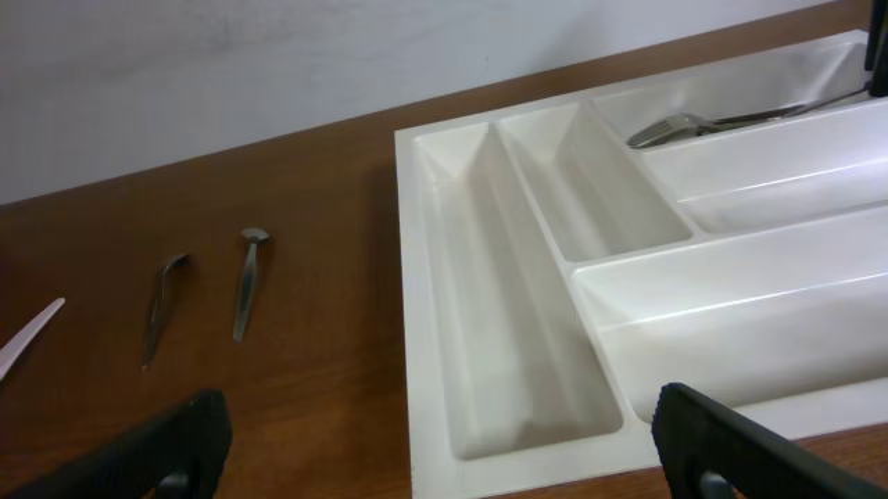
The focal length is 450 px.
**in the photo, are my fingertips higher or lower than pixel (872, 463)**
higher

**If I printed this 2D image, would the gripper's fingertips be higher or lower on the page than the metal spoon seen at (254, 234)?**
lower

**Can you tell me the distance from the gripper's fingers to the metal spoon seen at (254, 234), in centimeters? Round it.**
36

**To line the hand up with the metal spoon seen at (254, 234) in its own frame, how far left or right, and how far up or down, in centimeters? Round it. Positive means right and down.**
(-17, 10)

